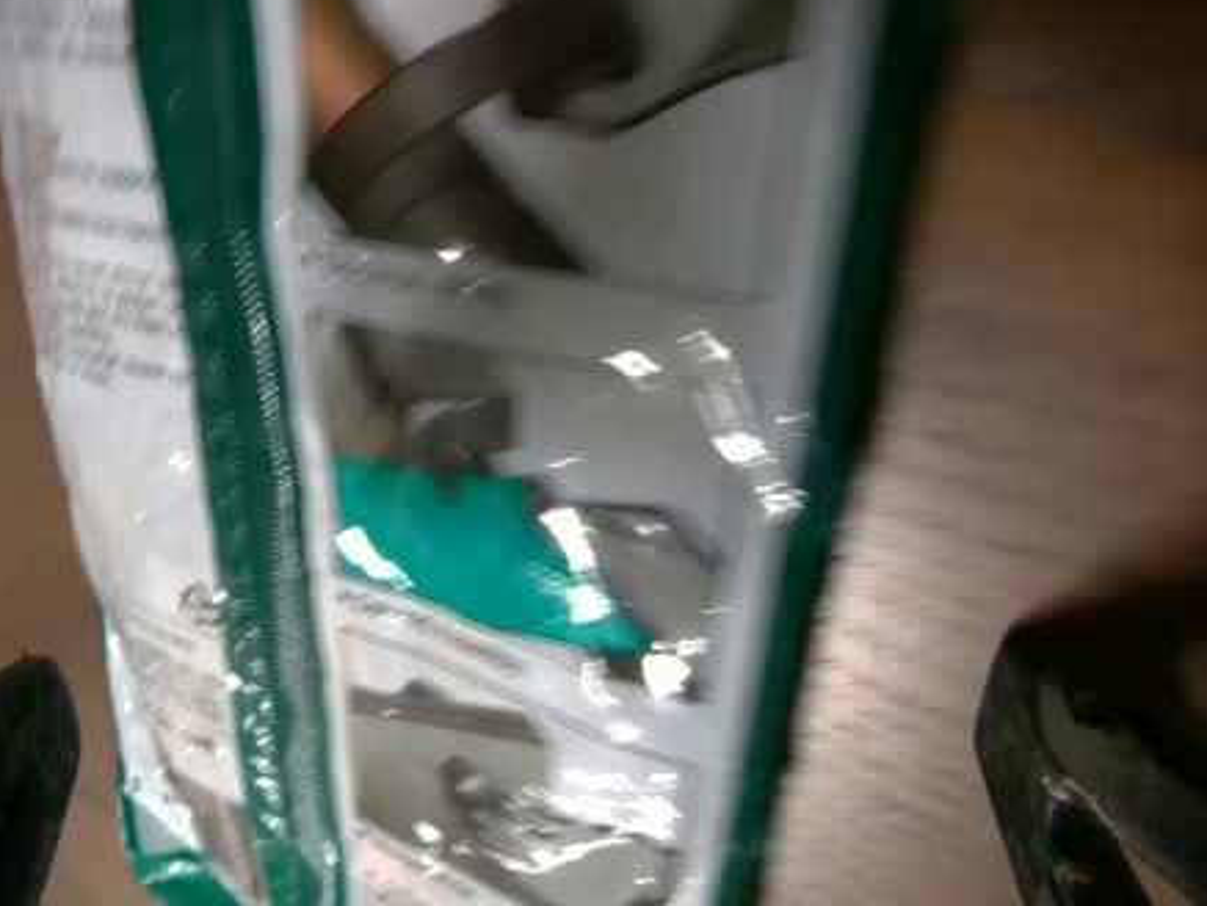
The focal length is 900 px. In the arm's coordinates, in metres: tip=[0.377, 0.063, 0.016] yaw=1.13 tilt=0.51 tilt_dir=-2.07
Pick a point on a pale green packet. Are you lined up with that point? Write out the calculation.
Pale green packet: at (457, 446)
Going straight down, the gripper lands at: (576, 652)
Gap right in the picture ≈ -0.016 m
Gap up in the picture ≈ 0.024 m
Picture right, in the arm's axes = (cos(yaw), sin(yaw)) = (cos(1.13), sin(1.13)) = (0.427, 0.904)
Picture up, in the arm's axes = (-sin(yaw), cos(yaw)) = (-0.904, 0.427)
Move = gap right · picture right + gap up · picture up = -0.016 · (0.427, 0.904) + 0.024 · (-0.904, 0.427) = (-0.029, -0.004) m
New position = tip + move = (0.377, 0.063) + (-0.029, -0.004) = (0.348, 0.059) m
Length of the move = √((-0.029)² + (-0.004)²) = 0.029 m
Lined up (within 0.02 m)? 0.029 ≥ 0.02, so no
